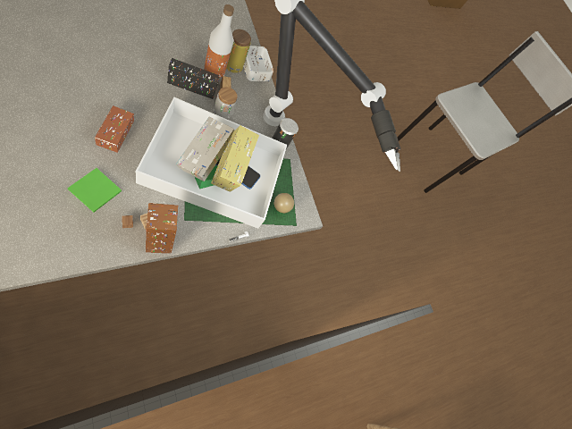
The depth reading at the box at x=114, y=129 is 115 centimetres.
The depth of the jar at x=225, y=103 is 127 centimetres.
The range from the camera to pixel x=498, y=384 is 207 centimetres.
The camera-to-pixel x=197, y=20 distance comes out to 149 centimetres.
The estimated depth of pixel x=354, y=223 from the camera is 216 centimetres.
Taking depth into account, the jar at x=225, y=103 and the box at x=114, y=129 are 36 centimetres apart.
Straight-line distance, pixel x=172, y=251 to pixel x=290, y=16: 76 centimetres.
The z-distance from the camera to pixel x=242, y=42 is 132 centimetres.
